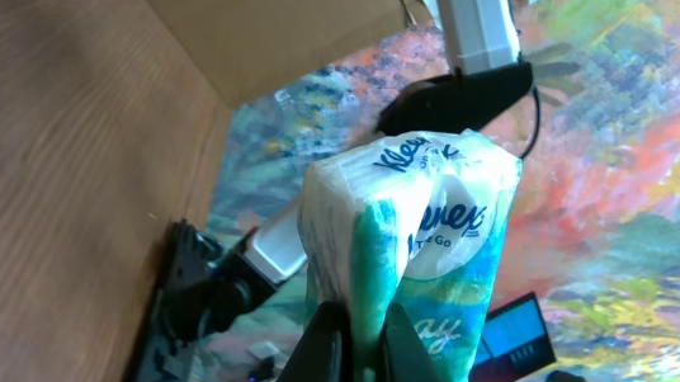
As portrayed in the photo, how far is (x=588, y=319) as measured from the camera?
46.90 inches

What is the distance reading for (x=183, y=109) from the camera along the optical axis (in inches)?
29.48

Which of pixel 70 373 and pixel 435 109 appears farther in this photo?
pixel 70 373

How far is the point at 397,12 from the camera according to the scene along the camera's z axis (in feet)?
2.71

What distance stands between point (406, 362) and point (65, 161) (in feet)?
1.70

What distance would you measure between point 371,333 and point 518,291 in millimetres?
1211

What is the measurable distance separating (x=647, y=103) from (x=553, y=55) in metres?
0.26

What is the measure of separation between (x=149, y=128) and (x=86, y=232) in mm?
225

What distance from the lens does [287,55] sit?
0.88 metres

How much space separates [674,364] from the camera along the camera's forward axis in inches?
50.05

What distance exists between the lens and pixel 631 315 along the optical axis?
3.882 ft

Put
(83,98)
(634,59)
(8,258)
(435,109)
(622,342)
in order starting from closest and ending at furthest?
(435,109), (8,258), (83,98), (634,59), (622,342)

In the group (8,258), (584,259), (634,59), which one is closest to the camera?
(8,258)

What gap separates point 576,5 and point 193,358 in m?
0.94

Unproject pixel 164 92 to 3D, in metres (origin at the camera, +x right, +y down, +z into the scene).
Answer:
(-0.301, -0.171, 0.714)

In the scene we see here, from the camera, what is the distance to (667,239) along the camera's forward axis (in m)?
1.07

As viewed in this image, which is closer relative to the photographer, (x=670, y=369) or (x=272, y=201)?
(x=272, y=201)

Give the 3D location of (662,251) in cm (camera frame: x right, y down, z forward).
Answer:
(88.2, 16.7, 108.5)

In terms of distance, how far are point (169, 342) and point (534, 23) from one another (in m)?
0.87

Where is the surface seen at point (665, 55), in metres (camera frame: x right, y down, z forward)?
(0.710, -0.296, 0.852)

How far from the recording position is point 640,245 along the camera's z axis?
3.531ft

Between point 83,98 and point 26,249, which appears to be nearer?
point 26,249

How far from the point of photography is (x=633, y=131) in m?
0.93
